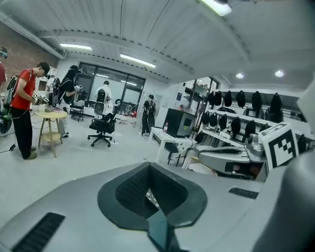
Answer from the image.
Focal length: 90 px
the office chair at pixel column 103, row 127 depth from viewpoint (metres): 1.79
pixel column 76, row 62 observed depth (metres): 2.69
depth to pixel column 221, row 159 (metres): 0.16
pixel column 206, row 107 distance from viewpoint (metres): 1.78
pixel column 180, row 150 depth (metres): 1.62
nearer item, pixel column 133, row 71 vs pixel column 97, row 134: pixel column 97, row 134
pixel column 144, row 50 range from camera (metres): 2.12
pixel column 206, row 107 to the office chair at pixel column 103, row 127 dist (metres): 2.26
